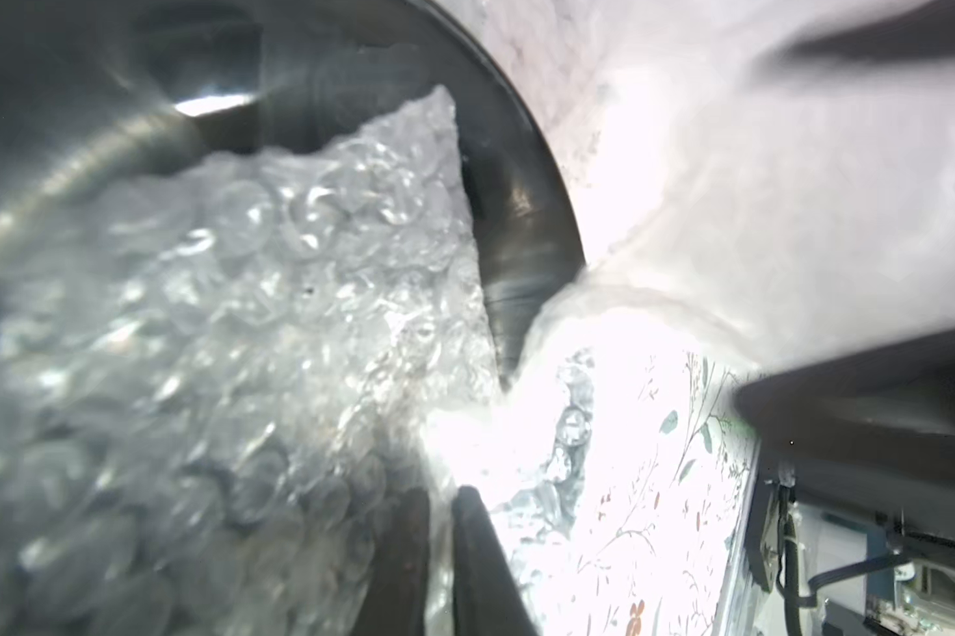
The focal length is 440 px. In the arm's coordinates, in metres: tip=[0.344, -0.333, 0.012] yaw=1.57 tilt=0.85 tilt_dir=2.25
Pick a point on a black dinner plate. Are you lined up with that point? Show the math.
Black dinner plate: at (61, 45)
Where the gripper would land, going straight down: (429, 491)
Error right in the picture: about -0.065 m
Error up in the picture: about 0.077 m
Picture right, in the arm's axes = (cos(yaw), sin(yaw)) = (cos(1.57), sin(1.57)) = (0.001, 1.000)
Picture up, in the arm's axes = (-sin(yaw), cos(yaw)) = (-1.000, 0.001)
Move = error right * picture right + error up * picture up = -0.065 * (0.001, 1.000) + 0.077 * (-1.000, 0.001) = (-0.077, -0.065) m
Goal = tip + move = (0.344, -0.333) + (-0.077, -0.065) = (0.267, -0.398) m
Distance to move = sqrt((-0.077)^2 + (-0.065)^2) = 0.101 m
Lined up (within 0.02 m)? 0.101 >= 0.02, so no
